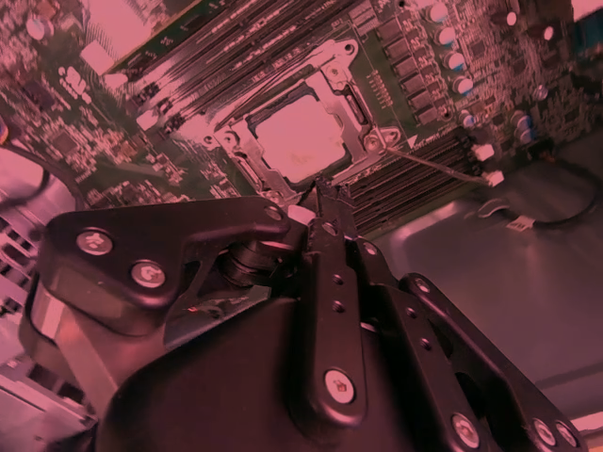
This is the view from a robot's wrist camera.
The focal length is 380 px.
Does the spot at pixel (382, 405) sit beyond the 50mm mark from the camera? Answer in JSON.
{"answer": true}

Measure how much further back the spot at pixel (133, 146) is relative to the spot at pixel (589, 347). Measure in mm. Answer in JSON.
{"answer_mm": 75}

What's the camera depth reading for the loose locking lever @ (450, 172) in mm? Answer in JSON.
{"answer_mm": 233}

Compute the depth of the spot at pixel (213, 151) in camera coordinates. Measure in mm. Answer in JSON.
{"answer_mm": 226}

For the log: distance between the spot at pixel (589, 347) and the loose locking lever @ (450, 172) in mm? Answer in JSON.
{"answer_mm": 120}

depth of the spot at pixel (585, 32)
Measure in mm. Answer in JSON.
{"answer_mm": 186}

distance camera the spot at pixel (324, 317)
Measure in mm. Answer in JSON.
{"answer_mm": 77}

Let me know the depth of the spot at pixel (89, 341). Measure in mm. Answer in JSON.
{"answer_mm": 64}

